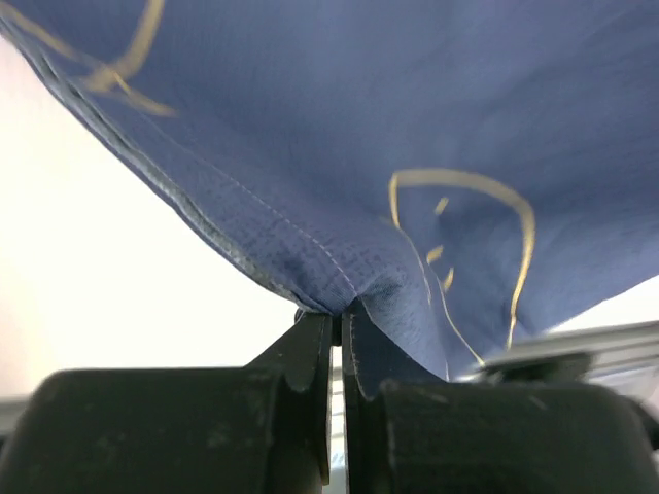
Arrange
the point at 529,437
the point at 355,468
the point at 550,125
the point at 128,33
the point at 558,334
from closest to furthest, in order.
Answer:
the point at 529,437 → the point at 355,468 → the point at 128,33 → the point at 550,125 → the point at 558,334

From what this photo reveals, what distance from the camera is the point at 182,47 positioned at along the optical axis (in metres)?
0.21

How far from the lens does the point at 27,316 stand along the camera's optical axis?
277 mm

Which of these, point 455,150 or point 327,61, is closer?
point 327,61

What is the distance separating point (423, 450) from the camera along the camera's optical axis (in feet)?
0.10

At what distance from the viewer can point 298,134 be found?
0.24m

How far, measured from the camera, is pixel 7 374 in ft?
0.95

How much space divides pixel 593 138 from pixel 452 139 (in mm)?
107

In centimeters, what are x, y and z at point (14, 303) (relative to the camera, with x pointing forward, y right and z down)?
(27.1, -21.8, 3.8)

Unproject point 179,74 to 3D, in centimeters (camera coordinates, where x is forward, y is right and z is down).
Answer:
(21.1, -8.2, -9.1)

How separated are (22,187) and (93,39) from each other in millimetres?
112

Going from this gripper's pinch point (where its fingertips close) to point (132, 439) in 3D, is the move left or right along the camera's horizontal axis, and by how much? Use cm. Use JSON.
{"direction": "left", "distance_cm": 1.7}

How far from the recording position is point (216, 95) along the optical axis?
0.22 m

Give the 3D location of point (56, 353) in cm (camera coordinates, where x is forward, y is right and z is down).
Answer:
(29.5, -20.7, 7.9)

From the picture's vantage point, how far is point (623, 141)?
11.36 inches

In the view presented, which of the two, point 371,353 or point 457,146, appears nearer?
point 371,353

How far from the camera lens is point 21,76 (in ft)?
0.73

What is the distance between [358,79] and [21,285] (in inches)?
10.22

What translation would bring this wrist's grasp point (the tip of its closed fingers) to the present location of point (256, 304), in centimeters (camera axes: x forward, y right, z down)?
(19.0, -6.7, 2.8)

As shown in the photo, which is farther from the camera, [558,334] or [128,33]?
[558,334]

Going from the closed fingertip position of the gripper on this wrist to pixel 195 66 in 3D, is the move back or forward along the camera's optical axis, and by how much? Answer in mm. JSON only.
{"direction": "forward", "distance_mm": 62}

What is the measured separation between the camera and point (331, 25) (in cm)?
22.0

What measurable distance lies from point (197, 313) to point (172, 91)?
0.18m

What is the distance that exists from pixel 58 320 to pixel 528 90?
36.8 cm

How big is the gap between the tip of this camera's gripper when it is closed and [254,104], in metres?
0.14

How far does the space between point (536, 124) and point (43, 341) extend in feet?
1.27

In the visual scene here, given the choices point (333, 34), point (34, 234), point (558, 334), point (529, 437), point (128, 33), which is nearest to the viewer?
point (529, 437)
